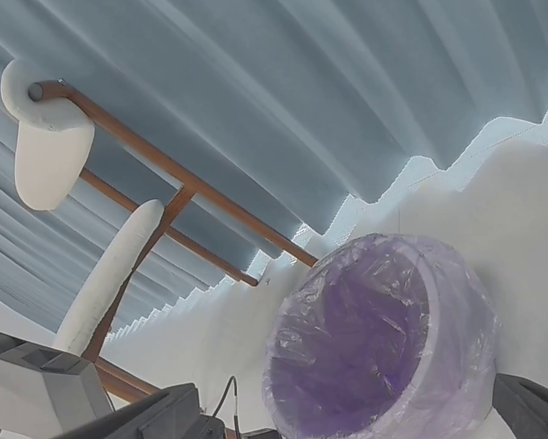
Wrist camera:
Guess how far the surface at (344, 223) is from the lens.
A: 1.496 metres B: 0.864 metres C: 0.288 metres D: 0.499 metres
B
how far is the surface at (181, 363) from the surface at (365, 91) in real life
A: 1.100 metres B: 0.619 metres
A
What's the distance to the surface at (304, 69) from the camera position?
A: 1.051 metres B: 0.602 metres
B
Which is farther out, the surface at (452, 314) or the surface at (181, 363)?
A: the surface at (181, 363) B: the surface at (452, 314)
A
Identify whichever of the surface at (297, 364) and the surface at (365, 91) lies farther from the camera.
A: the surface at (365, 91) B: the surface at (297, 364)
A
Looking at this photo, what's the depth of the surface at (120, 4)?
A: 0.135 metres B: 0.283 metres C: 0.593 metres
C
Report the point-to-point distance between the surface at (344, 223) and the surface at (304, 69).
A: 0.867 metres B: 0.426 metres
B
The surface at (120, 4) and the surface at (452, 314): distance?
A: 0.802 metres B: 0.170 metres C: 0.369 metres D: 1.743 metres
A
